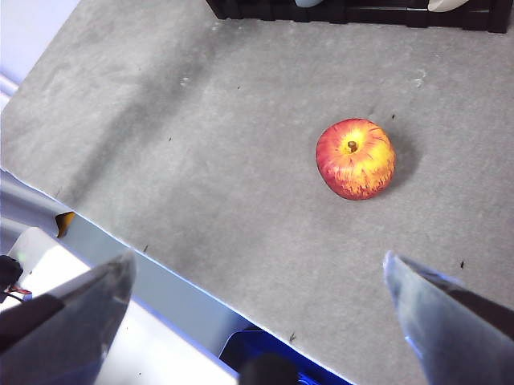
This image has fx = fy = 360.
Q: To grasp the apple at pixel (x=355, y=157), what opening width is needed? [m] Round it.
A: Approx. 0.07 metres
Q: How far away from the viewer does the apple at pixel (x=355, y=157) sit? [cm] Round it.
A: Approx. 32 centimetres
